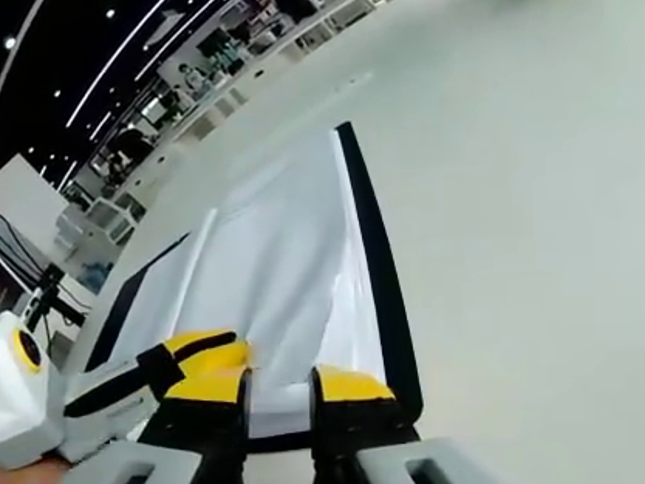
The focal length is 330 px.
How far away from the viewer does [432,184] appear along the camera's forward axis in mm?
209

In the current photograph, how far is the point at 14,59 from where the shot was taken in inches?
71.14

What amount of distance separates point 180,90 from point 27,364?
236.97 inches

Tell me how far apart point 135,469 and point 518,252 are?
0.167 metres

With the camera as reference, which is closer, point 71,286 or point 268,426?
point 268,426

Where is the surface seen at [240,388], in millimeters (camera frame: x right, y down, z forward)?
(-23, 44, 87)

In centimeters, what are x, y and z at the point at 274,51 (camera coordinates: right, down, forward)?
(-30.7, -138.2, 206.5)

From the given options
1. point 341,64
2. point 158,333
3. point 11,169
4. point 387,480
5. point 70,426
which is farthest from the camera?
point 11,169

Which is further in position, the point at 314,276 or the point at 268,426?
the point at 314,276

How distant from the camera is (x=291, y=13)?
3.606m

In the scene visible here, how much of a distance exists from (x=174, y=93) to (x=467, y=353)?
6.077m

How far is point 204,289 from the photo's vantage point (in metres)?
0.282

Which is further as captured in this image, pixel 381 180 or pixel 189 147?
pixel 189 147

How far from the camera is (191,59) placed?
4.888 m

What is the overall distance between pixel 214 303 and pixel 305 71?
2.229ft

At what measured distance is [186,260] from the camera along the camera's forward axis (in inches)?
14.44

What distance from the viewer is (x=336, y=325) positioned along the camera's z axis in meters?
0.163

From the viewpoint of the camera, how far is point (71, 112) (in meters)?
3.848

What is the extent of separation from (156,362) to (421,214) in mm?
192

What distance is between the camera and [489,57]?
25.8cm

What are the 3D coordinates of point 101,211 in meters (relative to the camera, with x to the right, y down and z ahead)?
(-2.249, -0.304, 2.778)

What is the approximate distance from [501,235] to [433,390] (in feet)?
0.272

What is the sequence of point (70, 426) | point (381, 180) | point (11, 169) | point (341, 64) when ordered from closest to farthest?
1. point (70, 426)
2. point (381, 180)
3. point (341, 64)
4. point (11, 169)
